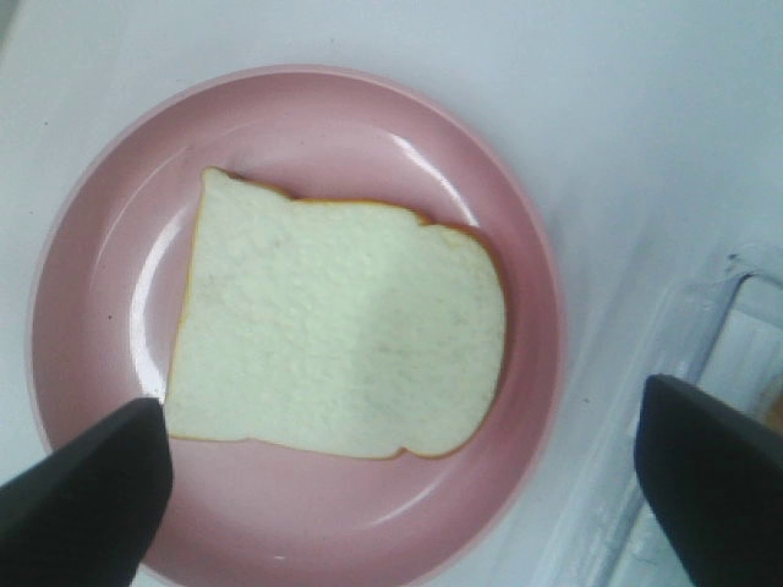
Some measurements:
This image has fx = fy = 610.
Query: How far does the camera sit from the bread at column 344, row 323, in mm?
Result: The depth is 245mm.
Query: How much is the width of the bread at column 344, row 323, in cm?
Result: Close to 12.8cm.
